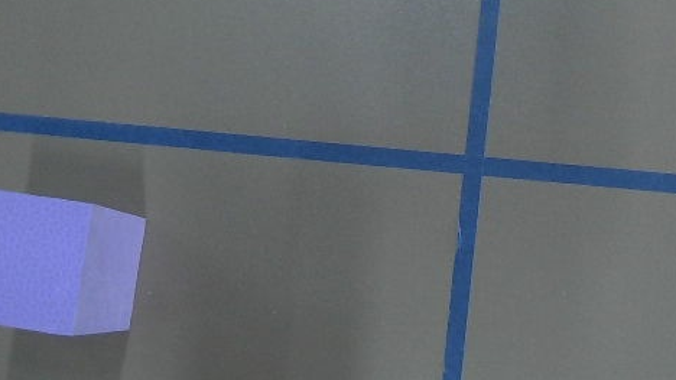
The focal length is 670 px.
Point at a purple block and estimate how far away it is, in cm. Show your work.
Pixel: (44, 263)
Endpoints: (36, 329), (56, 198)
Size in the image = √((56 − 36)² + (329 − 198)²) = 133 px
Physical size ≈ 6.0 cm
Depth = focal length × physical size ÷ size in the image = 670 × 6.0 ÷ 133 = 30.2 cm
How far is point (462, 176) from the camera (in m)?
0.354
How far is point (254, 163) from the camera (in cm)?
35.9
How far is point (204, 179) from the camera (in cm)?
36.0
